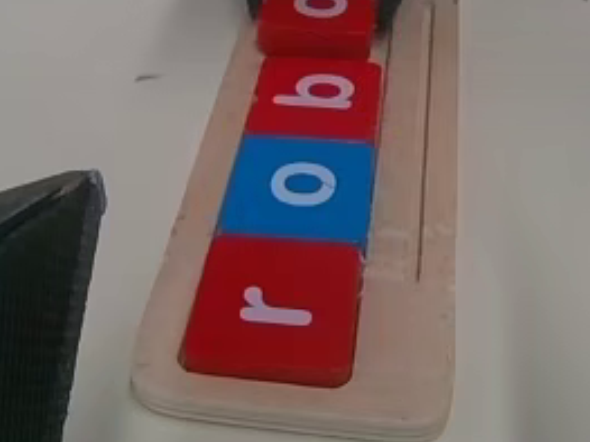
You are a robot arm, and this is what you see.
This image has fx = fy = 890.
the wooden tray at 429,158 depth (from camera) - 0.215 metres.
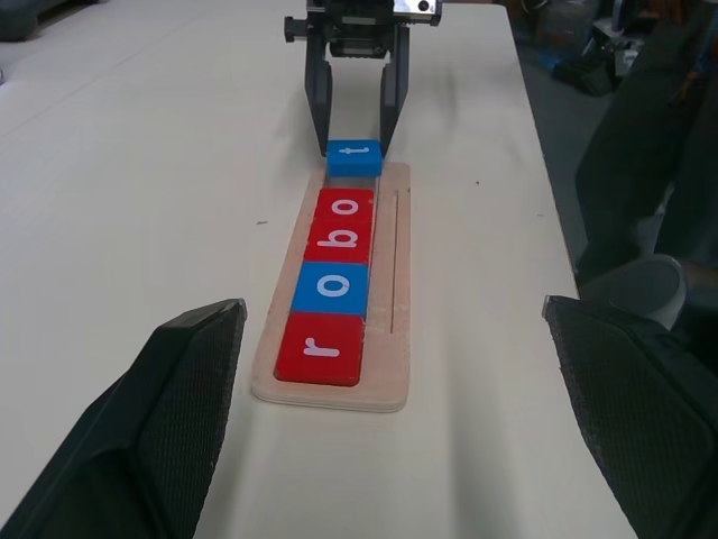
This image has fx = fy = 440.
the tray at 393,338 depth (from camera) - 0.188 metres.
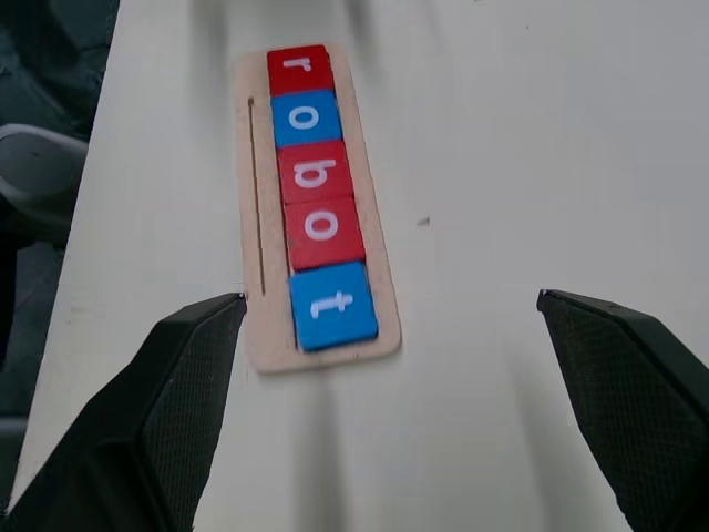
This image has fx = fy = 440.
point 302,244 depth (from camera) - 0.181 metres.
